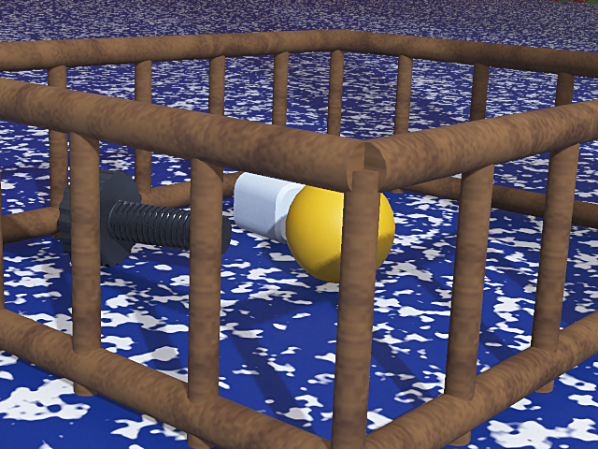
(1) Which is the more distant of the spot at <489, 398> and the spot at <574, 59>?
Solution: The spot at <574, 59>.
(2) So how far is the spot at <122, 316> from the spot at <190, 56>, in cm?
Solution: 17.2 cm.
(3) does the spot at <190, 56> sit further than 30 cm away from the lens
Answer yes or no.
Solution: Yes.
